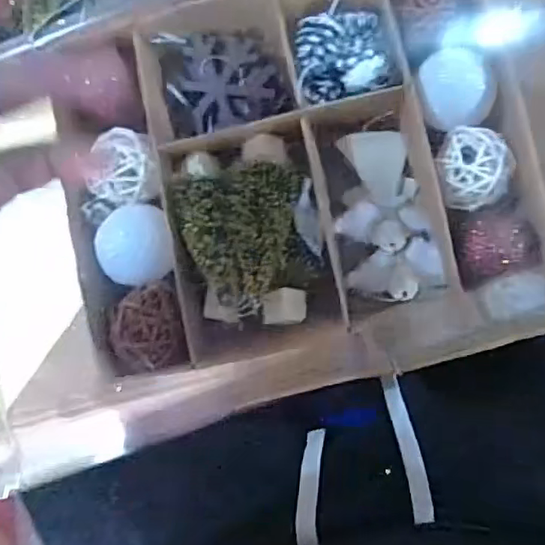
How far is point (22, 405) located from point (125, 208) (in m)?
0.28

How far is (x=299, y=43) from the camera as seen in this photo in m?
0.27

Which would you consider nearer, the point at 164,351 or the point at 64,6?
the point at 164,351

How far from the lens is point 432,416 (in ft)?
1.61

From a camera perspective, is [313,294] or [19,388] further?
[19,388]

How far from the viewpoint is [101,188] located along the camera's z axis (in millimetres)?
290

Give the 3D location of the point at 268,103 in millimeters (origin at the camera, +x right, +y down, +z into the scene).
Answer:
(-1, -84, 290)

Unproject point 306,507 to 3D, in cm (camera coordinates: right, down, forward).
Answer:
(2.7, 17.5, 46.0)

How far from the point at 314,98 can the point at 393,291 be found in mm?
100

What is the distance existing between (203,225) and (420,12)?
5.52 inches

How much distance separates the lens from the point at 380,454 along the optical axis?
1.630 ft

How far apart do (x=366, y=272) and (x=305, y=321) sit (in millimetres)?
38

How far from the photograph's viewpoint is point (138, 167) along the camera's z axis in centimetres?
28.7

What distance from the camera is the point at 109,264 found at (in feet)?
0.95

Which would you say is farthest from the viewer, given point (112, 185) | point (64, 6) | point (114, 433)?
point (114, 433)

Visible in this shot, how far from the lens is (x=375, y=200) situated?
0.926 ft

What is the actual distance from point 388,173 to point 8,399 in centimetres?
36.3

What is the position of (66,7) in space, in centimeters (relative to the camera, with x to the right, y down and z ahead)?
(-15.4, -20.0, 44.6)

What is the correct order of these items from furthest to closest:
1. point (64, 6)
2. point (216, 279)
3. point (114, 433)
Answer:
point (114, 433) > point (64, 6) > point (216, 279)

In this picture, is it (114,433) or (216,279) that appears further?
(114,433)

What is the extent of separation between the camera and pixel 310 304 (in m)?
0.28

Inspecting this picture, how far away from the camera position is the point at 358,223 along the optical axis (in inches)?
10.98
